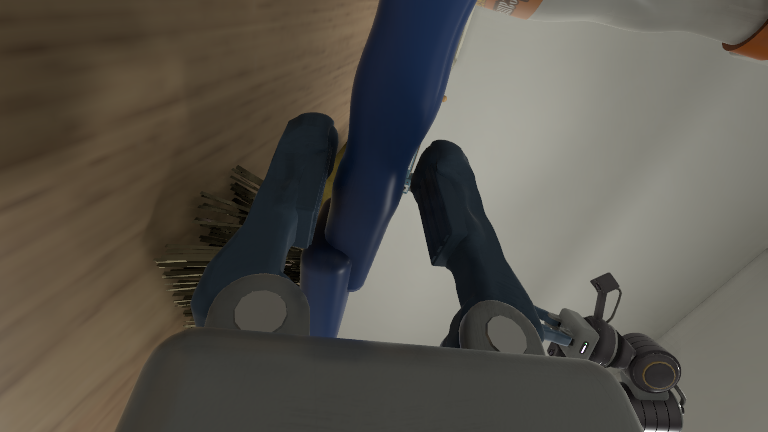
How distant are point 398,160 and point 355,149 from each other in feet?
0.037

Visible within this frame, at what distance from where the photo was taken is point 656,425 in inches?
18.23

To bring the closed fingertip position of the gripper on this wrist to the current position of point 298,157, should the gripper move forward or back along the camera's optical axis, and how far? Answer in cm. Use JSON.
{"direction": "back", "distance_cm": 2.4}

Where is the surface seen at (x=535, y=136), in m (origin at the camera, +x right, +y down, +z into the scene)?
(0.828, -0.435, 1.907)

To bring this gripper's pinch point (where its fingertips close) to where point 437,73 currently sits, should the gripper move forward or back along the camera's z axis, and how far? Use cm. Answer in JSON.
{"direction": "back", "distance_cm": 4.9}

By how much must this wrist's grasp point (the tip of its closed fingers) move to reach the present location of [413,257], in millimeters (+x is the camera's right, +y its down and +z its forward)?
(221, 328, 2465)

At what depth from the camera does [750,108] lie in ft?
5.217

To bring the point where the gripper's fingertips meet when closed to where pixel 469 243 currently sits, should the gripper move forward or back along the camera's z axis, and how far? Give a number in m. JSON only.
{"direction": "back", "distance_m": 0.027}

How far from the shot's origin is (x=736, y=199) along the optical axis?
1.800 m

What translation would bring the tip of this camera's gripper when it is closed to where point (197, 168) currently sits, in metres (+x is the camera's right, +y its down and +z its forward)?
(-0.064, 0.004, 0.002)

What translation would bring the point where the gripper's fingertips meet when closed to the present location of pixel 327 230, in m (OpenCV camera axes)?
(-0.016, 0.026, -0.006)

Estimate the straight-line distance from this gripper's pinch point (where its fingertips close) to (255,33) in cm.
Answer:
6.4

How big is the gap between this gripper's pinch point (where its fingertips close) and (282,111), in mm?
73

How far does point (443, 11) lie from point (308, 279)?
0.292 ft

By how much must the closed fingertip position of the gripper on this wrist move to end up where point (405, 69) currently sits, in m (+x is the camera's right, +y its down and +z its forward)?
(0.007, -0.009, -0.050)

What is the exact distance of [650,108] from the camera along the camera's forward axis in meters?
1.695

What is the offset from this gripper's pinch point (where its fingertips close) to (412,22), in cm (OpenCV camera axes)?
(0.8, -1.6, -5.5)

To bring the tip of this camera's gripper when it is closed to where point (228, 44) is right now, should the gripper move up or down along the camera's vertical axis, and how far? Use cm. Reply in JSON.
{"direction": "up", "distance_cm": 3.6}

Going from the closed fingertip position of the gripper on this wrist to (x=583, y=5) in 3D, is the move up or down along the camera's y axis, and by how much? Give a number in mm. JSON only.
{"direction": "up", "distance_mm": 86}
